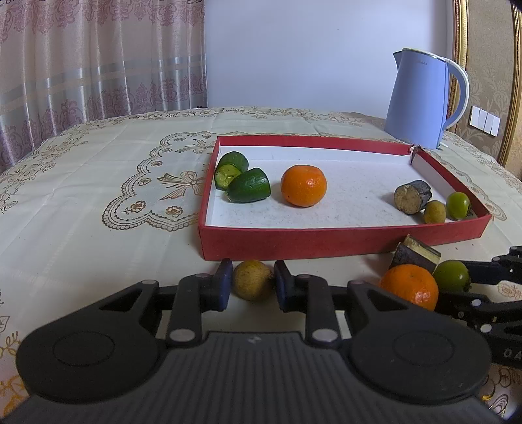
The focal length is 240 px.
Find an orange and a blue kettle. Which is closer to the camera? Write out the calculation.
Orange: pixel (303, 183), depth ≈ 22.0 cm
Blue kettle: pixel (417, 109), depth ≈ 42.5 cm
Depths: 22.0 < 42.5
Closer to the camera: orange
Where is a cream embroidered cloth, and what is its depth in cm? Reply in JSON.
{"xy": [98, 211], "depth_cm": 22.3}
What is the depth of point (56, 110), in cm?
59.2
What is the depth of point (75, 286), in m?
0.141
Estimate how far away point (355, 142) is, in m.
0.323
